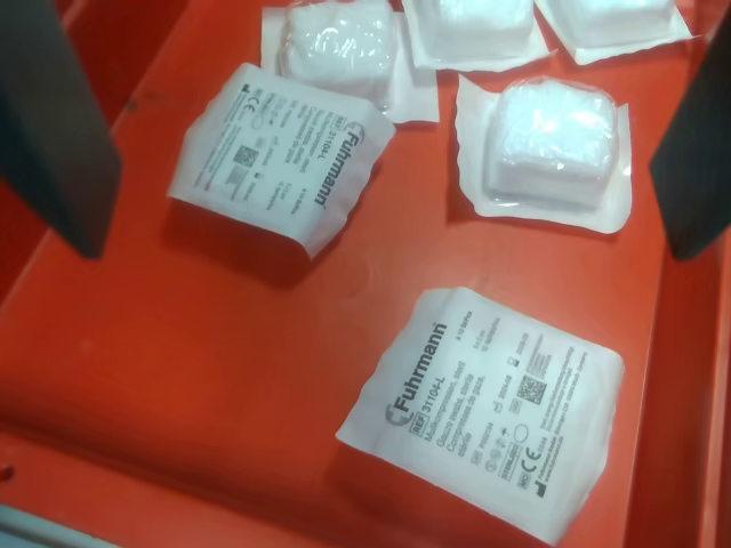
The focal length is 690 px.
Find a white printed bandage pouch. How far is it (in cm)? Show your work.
Pixel: (491, 404)
Opposite edges: (386, 351), (605, 459)
Size in the image = √((605 − 386)² + (459 − 351)²) = 244 px
Physical size ≈ 8.3 cm
Distance from the camera = focal length × physical size / size in the image = 690 × 8.3 / 244 = 23.5 cm
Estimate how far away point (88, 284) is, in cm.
29.2
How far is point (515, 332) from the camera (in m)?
0.252
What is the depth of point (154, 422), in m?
0.265
